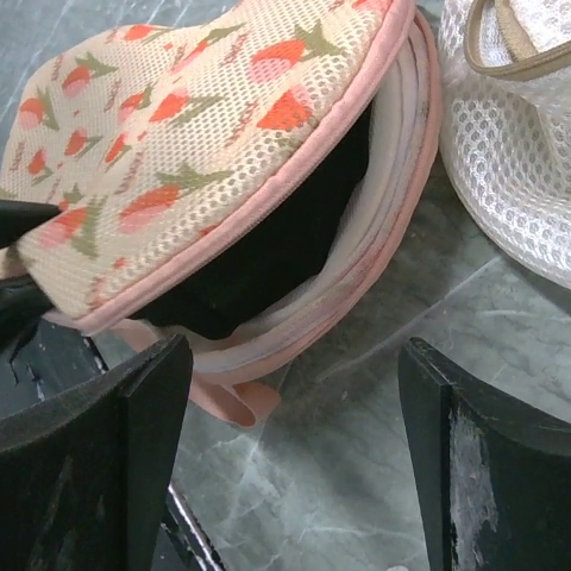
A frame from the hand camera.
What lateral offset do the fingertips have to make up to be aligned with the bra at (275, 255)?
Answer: Left: 0.008m.
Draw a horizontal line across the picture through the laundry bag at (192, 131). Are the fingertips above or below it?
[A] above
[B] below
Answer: [B] below
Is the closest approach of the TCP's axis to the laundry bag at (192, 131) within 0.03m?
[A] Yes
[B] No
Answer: [B] No
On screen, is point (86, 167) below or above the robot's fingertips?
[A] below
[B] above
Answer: [B] above
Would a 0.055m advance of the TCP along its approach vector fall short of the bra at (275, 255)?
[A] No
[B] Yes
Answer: [A] No
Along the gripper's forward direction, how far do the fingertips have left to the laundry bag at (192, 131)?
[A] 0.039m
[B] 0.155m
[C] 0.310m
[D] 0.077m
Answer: [D] 0.077m
